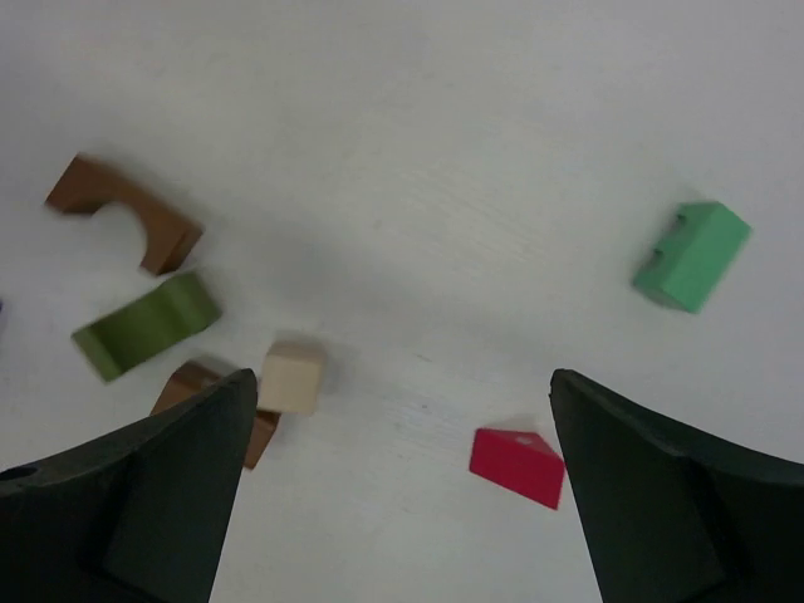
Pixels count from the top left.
Query: Suppose the brown arch stays put and the pale block at pixel (294,364) is blown toward it. Would the pale block at pixel (294,364) drift to the right in the photo?
Result: no
Query: Suppose the image is mirrored so that its left and right trade places. Is the brown arch then on the left or right side?
Result: right
Query: If a curtain were drawn across the photo starting from the right edge, would the green block at pixel (177,310) be hidden before the centre is?
Result: no
